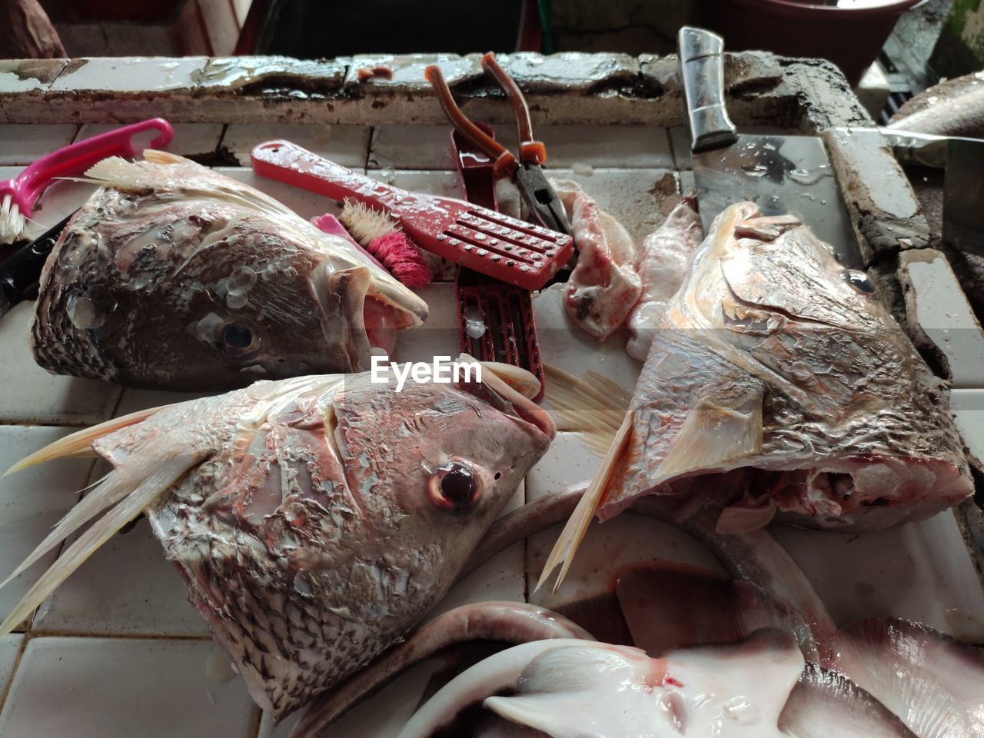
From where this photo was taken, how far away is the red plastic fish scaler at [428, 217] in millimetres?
About 547 mm.
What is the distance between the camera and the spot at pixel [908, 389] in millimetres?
About 422 mm.
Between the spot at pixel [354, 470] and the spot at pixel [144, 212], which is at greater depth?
The spot at pixel [144, 212].
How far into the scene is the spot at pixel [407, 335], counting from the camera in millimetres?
About 537 mm.
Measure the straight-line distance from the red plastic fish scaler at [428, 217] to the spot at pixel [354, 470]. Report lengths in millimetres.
About 204 mm.
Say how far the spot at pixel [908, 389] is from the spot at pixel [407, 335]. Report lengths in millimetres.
About 276 mm.
